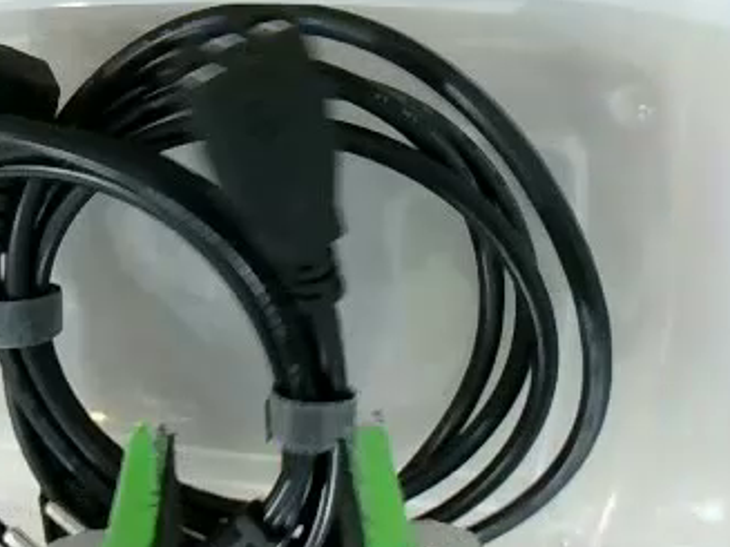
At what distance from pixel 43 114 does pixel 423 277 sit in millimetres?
108

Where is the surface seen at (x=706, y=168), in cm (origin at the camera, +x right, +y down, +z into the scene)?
(9.2, -2.8, 20.4)

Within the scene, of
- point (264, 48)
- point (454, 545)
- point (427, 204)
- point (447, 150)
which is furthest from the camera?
point (427, 204)

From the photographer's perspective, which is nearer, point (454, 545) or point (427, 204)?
point (454, 545)

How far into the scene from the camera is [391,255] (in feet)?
0.72

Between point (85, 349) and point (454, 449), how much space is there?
0.12m

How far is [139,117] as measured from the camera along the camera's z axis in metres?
0.18

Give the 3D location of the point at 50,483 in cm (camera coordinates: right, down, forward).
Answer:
(-8.7, 5.9, 20.9)

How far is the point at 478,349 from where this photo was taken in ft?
0.66

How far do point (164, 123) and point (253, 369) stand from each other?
88 mm

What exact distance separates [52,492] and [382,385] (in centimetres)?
10.0

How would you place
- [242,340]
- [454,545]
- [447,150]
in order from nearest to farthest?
[454,545]
[447,150]
[242,340]

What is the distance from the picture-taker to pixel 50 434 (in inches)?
8.05

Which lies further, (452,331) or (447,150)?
(452,331)

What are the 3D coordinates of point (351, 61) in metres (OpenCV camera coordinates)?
(-0.003, -0.050, 0.188)

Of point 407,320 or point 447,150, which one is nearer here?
point 447,150

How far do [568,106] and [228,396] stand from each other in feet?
0.43

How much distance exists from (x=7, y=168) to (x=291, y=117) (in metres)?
0.07

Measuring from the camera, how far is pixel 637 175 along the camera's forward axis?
20.3 cm

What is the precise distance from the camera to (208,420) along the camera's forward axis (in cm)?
24.8

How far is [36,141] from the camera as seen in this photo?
0.524 feet

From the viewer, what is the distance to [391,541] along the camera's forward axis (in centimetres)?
11.4

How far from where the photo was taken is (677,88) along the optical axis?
0.642 ft
